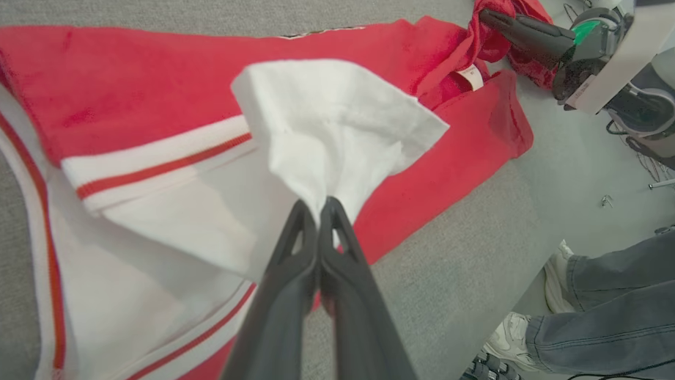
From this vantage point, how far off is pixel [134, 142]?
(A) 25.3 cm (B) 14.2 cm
(B)
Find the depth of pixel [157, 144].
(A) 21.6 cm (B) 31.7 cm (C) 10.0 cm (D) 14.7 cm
(D)
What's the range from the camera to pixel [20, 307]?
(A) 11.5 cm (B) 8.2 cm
(A)
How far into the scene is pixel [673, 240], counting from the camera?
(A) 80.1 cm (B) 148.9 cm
(A)
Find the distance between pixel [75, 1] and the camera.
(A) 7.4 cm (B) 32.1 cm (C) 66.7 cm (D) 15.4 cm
(D)
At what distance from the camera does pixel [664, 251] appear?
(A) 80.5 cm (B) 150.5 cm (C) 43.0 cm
(A)
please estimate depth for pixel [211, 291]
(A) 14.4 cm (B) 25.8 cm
(A)
